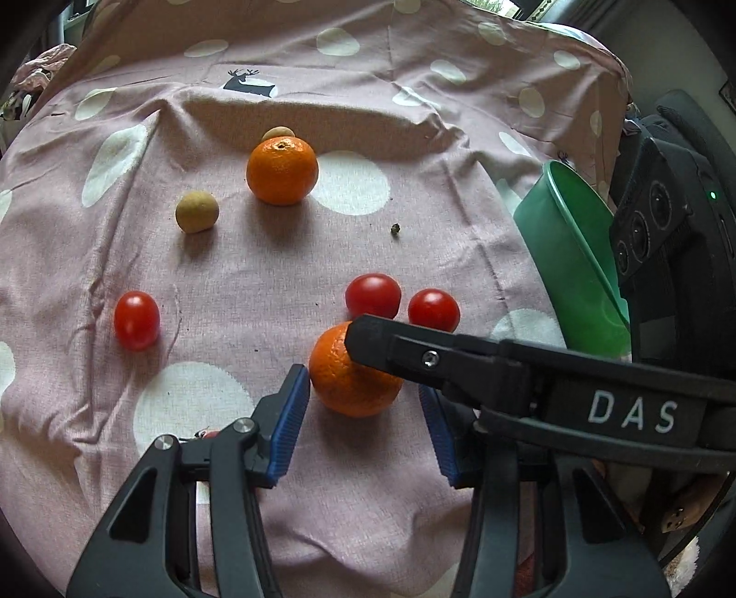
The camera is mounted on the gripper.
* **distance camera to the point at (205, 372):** 117mm
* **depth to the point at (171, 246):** 134mm
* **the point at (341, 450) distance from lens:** 123mm
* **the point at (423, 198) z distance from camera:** 216mm
